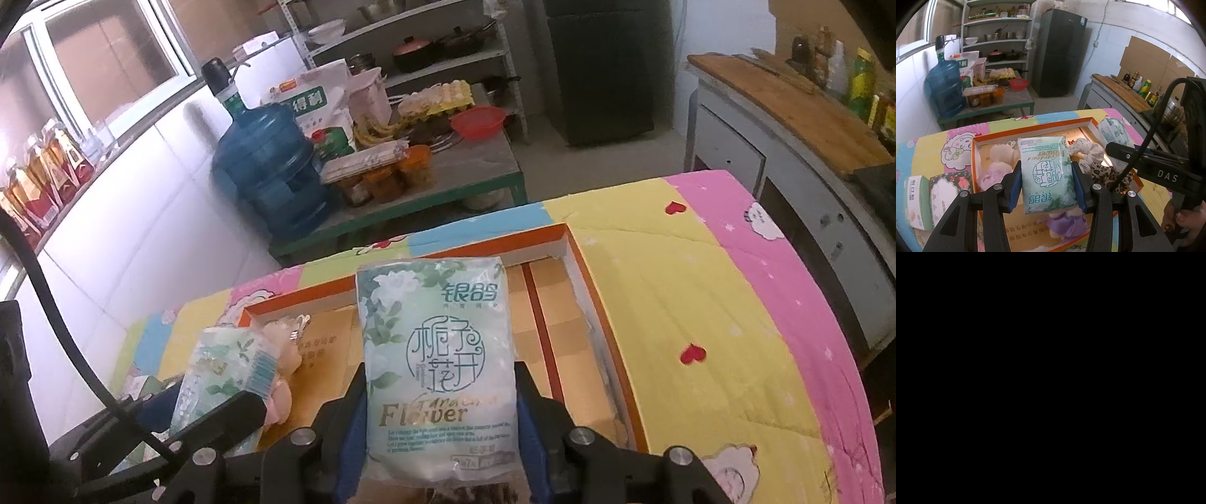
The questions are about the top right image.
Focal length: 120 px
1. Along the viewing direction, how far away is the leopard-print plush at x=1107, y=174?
18.0 cm.
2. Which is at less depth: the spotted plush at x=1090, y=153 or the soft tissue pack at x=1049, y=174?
The soft tissue pack.
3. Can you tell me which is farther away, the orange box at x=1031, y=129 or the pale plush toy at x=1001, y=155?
The orange box.
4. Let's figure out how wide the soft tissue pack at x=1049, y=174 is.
4.5 cm.
